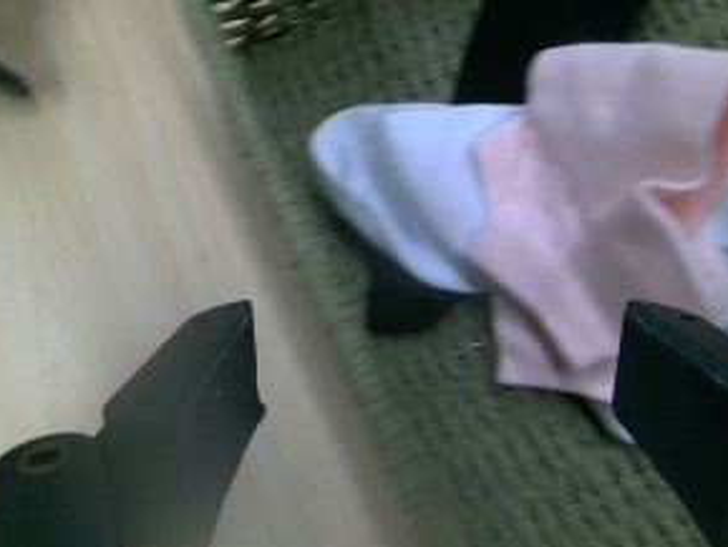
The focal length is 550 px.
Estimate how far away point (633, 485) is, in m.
0.22
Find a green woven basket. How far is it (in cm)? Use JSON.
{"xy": [550, 523], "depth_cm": 21.8}
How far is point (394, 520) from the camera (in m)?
0.23
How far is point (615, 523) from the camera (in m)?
0.22
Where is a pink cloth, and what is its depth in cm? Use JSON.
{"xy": [613, 165], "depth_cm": 20.5}
